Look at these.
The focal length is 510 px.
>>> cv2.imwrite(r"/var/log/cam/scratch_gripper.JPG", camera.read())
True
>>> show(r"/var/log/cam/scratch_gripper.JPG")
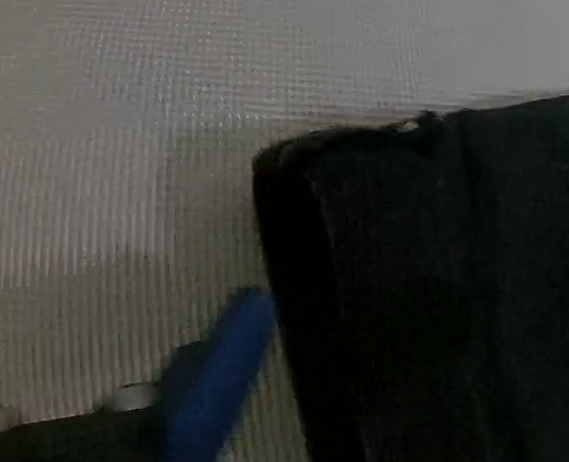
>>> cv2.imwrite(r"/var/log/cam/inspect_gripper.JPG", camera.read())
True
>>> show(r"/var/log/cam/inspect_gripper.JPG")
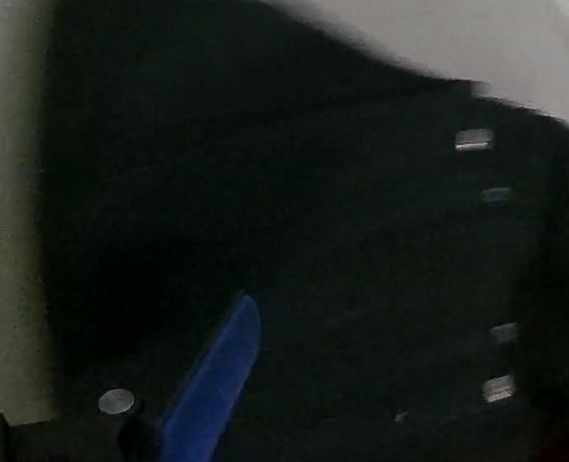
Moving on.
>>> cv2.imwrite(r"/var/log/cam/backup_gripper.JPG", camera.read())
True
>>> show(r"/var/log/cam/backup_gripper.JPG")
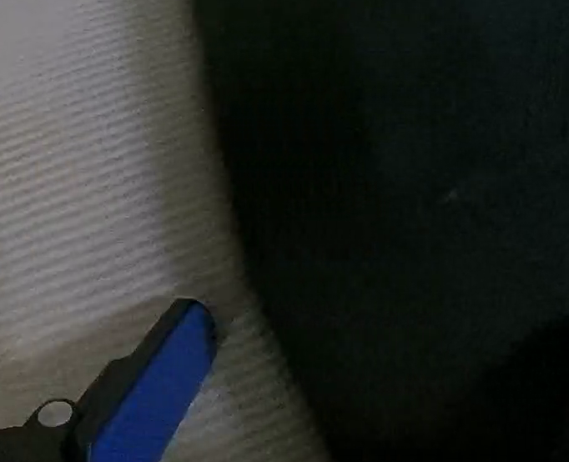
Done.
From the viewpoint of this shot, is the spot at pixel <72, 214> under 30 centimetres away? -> yep
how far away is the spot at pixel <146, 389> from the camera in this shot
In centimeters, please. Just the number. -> 8.9
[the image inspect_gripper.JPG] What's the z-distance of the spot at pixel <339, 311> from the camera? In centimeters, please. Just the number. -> 17.8
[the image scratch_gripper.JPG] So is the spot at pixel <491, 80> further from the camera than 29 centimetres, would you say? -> nope
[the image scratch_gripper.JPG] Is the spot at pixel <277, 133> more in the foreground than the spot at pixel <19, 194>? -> nope
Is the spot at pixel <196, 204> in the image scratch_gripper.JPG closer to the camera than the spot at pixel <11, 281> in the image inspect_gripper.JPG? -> nope
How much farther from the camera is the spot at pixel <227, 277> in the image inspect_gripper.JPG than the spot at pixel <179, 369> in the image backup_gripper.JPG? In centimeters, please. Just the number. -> 5.9
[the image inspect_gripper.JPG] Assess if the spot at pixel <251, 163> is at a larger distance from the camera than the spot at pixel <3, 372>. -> yep
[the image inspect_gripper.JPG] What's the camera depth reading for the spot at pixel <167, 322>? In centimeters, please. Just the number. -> 15.0
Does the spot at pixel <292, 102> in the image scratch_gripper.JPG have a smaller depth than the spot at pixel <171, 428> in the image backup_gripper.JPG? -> nope
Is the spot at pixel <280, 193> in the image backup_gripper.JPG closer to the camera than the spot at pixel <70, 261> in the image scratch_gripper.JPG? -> yep
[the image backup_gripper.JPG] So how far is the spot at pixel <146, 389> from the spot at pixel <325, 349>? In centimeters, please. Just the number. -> 3.9
